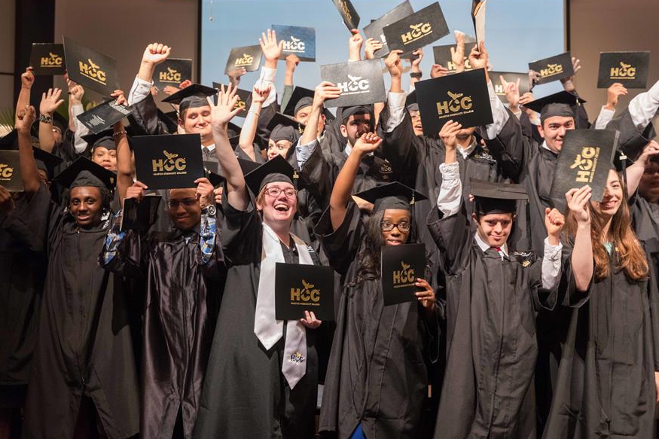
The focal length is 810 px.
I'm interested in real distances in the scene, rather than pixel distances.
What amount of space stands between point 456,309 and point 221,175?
1.55 metres

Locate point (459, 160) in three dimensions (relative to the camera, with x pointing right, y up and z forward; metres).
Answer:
(0.80, 0.36, 5.05)

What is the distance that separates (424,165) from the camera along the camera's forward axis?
5040 millimetres

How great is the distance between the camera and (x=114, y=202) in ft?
15.1

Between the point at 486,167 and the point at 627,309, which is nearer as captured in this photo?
the point at 627,309

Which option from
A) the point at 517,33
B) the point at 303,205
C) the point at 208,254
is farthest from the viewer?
the point at 517,33

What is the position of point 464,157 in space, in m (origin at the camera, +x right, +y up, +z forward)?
(0.84, 0.38, 5.07)

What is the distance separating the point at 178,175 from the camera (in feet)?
13.5

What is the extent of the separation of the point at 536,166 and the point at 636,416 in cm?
169

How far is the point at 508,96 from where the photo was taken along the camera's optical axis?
5370 mm

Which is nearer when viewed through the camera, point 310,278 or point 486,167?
point 310,278

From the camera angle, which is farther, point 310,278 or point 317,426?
point 317,426

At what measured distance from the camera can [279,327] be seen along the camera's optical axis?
419 centimetres

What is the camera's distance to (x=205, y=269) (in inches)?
164

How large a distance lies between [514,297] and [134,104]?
2510 mm

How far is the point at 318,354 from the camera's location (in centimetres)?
455

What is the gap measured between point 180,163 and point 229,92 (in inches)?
18.0

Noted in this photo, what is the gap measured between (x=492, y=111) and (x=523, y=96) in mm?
1358

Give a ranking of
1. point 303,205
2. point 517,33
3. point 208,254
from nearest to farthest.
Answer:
point 208,254 < point 303,205 < point 517,33

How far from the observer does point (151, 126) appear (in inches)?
198

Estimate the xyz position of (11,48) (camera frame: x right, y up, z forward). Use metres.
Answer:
(-3.23, 1.74, 8.20)

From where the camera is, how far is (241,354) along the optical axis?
13.6 feet

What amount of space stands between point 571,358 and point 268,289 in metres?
1.58
